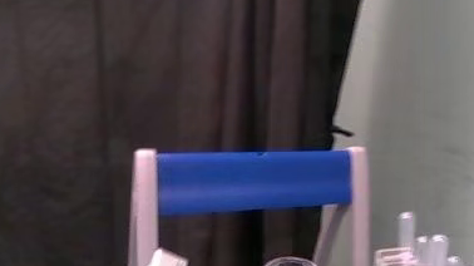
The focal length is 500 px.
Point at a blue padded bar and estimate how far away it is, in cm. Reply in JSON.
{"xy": [197, 182], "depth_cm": 58.6}
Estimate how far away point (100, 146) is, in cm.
123.0
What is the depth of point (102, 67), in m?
1.19
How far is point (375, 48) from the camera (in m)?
1.29
